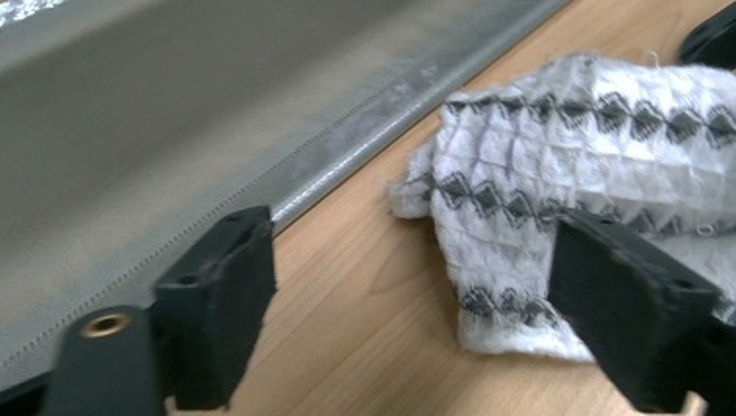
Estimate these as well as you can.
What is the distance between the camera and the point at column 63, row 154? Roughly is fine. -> The picture puts the point at column 63, row 154 at a depth of 8 in.
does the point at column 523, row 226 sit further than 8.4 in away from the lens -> No
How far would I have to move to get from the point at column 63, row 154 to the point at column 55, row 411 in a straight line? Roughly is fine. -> Measured in 3D, the distance from the point at column 63, row 154 to the point at column 55, row 411 is 8 in.
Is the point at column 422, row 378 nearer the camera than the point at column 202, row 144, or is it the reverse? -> Of the point at column 202, row 144 and the point at column 422, row 378, the one nearer the lens is the point at column 422, row 378.
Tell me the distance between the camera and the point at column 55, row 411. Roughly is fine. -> Measured from the camera, the point at column 55, row 411 is 2 in away.
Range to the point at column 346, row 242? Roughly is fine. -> From the viewpoint of this photo, the point at column 346, row 242 is 7 in away.
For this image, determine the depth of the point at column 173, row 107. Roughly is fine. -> From the viewpoint of this photo, the point at column 173, row 107 is 9 in away.
